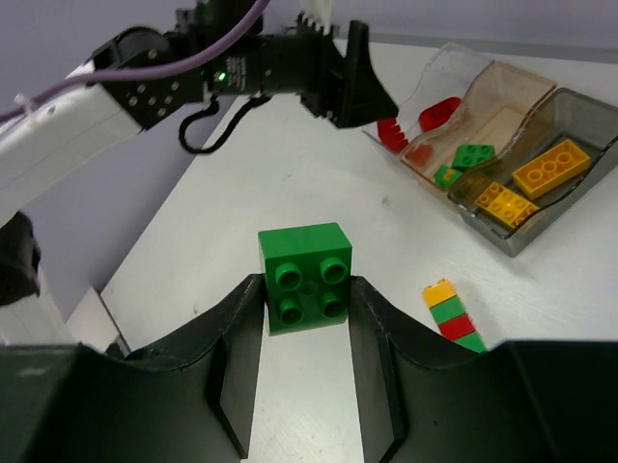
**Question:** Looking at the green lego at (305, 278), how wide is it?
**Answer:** 3.0 cm

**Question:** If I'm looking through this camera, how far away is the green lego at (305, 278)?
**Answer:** 13.5 cm

